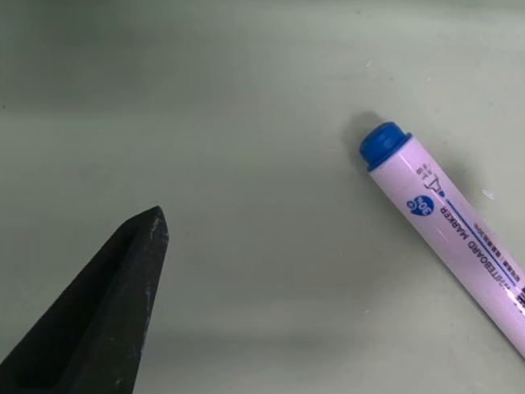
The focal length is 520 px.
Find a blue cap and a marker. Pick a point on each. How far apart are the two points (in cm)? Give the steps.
Blue cap: pixel (383, 142), depth ≈ 14.3 cm
Marker: pixel (415, 183), depth ≈ 14.2 cm
Gap across the image ≈ 1.5 cm
Depth gap = 14.3 − 14.2 = 0.1 cm
Straight-line distance = √(gap across the image² + depth gap²) = √(1.5² + 0.1²) = 1.5 cm
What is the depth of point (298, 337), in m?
0.159
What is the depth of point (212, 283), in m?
0.155
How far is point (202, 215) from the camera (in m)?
0.153
